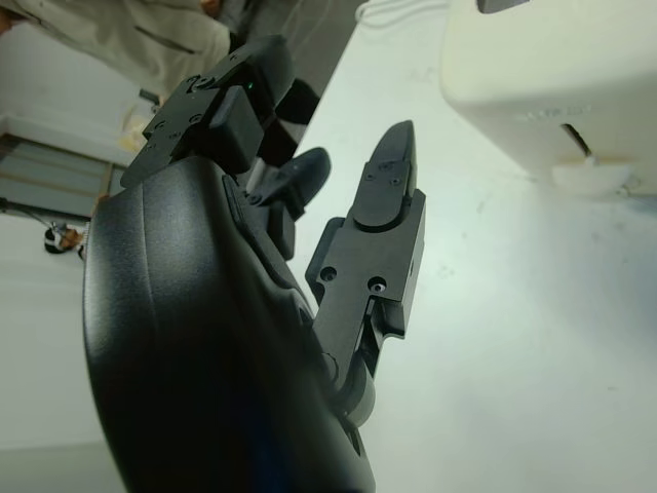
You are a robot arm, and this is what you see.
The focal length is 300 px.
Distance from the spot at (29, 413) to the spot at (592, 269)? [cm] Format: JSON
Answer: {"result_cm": 240.7}
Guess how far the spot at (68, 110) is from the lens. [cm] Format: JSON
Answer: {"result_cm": 299.6}
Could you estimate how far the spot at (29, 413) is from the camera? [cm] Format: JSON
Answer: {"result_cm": 158.0}
